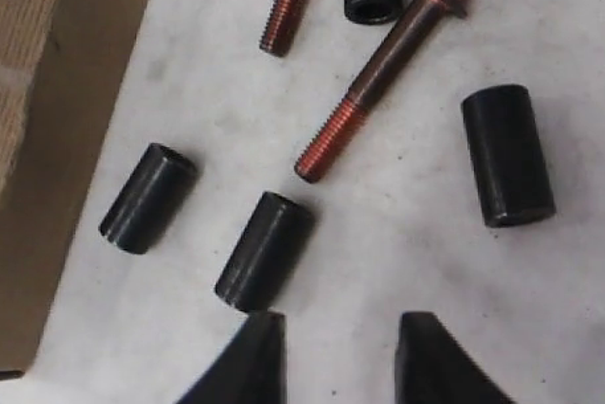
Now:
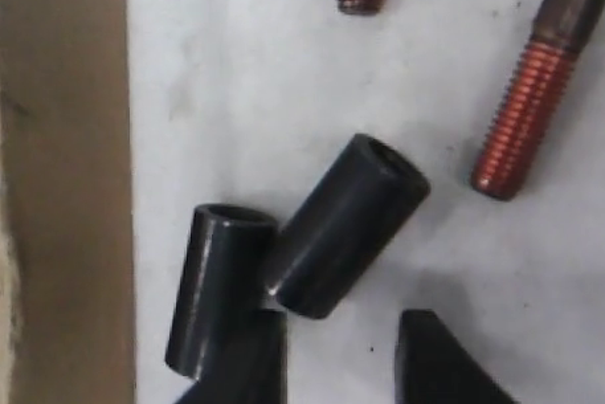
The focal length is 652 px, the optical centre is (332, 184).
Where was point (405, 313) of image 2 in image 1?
on the gripper
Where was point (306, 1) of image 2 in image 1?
[247, 37]
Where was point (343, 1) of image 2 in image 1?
[262, 44]
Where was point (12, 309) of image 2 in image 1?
[13, 157]
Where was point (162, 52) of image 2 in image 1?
[157, 39]
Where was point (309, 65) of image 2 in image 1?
[236, 74]
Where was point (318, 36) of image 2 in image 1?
[247, 59]
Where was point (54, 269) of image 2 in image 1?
[45, 145]
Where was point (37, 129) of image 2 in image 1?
[63, 60]
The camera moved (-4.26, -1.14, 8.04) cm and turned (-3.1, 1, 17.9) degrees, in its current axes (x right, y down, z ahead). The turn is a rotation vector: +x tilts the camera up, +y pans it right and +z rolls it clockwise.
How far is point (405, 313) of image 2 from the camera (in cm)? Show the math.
In image 1: it moves with the camera, so can't triangulate
Depth ≈ 11.7 cm
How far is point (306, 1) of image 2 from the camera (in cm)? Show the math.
In image 1: (247, 37)
Lens distortion: small
With the camera's turn undone = (247, 37) rotated by (3.1, -1, -17.9) degrees = (187, 35)
Disparity in x = 187 - 306 = -119 px
Pixels from centre = 187 - 332 = -145 px
Depth = (focal length * move right - pixels from centre * move ahead) / disparity = (652 * (-4.26) - (-145) * 8.04) / (-119) = (-2777.52 - (-1165.8)) / (-119) = -1611.72 / (-119) = 13.5 cm
